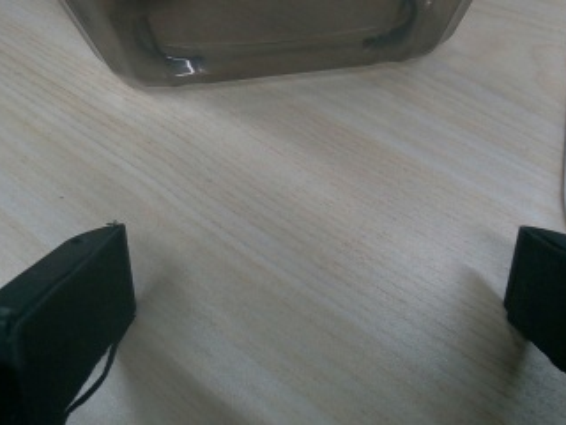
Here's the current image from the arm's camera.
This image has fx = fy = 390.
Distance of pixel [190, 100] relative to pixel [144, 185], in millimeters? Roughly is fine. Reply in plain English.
About 34 mm.
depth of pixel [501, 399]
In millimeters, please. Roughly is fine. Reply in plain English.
87 mm from the camera.
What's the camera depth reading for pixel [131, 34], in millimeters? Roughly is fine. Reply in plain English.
Depth: 112 mm.
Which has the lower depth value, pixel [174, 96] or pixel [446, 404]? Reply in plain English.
Closer: pixel [446, 404]
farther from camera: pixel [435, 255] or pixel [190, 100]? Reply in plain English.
Pixel [190, 100] is further away.
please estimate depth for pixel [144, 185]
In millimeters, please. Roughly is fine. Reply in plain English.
About 114 mm.
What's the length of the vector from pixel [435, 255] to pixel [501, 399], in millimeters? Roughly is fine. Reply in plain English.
Approximately 36 mm.
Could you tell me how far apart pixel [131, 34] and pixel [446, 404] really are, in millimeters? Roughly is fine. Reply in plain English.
It comes to 128 mm.
